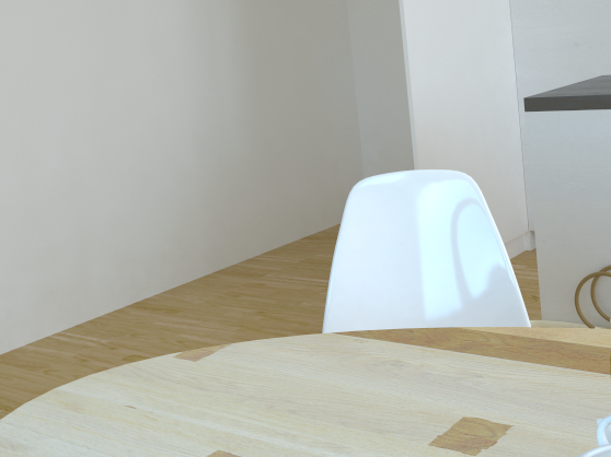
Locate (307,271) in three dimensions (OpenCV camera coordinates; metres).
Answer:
(0.01, 0.21, 4.88)

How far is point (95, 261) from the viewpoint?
14.5 feet

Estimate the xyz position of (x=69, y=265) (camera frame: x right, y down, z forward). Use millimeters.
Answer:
(-1048, 163, 4297)

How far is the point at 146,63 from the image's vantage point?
4.59 m

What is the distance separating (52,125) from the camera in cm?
417

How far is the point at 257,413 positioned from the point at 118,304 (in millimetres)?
3345

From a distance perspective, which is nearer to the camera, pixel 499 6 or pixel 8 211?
pixel 8 211

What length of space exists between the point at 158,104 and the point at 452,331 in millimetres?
3350

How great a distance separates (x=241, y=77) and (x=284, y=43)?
16.8 inches

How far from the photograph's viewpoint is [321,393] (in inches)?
53.2

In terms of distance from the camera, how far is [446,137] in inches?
164

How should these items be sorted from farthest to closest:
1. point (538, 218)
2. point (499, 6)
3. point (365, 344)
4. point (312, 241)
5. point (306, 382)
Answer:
point (312, 241), point (499, 6), point (538, 218), point (365, 344), point (306, 382)

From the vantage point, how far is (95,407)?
138 centimetres

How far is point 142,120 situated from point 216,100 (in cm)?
53

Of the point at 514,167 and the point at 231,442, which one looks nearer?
the point at 231,442

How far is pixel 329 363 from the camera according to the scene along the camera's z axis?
1.46 meters

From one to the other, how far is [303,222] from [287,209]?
17 centimetres

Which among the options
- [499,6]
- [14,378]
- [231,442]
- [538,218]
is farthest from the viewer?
[499,6]

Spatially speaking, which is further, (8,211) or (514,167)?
(514,167)

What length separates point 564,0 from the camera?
445 centimetres

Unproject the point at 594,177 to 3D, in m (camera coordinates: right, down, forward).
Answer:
(0.79, -0.14, 2.69)

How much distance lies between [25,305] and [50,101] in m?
0.89

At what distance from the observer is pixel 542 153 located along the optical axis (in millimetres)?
2763
